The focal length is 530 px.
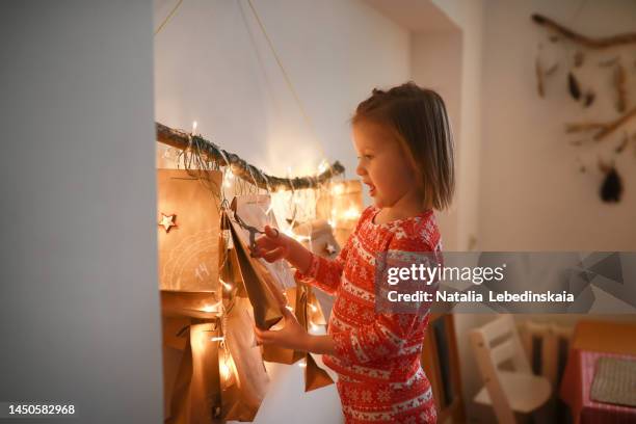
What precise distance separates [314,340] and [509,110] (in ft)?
7.15

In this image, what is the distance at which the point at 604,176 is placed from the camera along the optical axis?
255cm

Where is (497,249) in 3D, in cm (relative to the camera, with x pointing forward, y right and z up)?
(285, 96, -20)

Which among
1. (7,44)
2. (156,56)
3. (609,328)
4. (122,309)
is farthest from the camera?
(609,328)

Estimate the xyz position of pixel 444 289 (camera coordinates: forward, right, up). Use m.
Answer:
(2.41, 0.57, -0.35)

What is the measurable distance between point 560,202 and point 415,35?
1.09 metres

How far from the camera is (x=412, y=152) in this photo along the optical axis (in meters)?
0.91

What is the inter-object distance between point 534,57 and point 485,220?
0.85 meters

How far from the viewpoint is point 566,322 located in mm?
2641

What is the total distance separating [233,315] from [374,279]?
273mm

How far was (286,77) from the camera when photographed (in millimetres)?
1375

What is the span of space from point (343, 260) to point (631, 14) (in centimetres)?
217

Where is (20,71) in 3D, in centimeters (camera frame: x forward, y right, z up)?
(52, -29, 14)

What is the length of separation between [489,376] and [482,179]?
3.61 feet

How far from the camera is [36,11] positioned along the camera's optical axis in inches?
21.0

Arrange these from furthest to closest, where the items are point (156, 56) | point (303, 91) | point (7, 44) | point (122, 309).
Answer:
point (303, 91)
point (156, 56)
point (122, 309)
point (7, 44)

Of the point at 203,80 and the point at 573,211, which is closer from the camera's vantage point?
the point at 203,80

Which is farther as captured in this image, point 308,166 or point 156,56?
point 308,166

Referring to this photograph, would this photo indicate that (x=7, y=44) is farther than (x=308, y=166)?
No

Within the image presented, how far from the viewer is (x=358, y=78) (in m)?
1.83

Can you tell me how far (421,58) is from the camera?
97.0 inches

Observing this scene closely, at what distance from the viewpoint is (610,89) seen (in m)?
2.49

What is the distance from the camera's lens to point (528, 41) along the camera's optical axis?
262 cm
